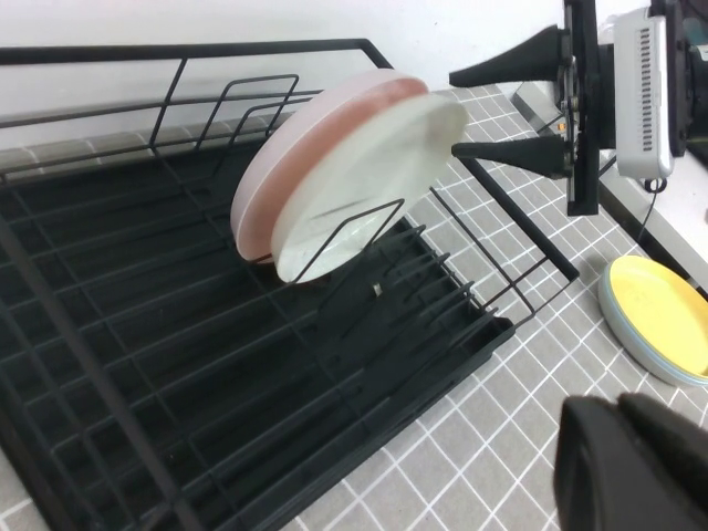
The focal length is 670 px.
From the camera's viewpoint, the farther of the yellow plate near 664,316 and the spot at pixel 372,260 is the yellow plate near 664,316.
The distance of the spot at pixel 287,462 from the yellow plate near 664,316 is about 23 inches.
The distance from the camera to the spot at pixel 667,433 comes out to 4 inches.
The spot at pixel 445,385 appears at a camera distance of 22 inches.
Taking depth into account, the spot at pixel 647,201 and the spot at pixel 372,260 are 21 inches apart.
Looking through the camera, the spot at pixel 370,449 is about 19 inches away.
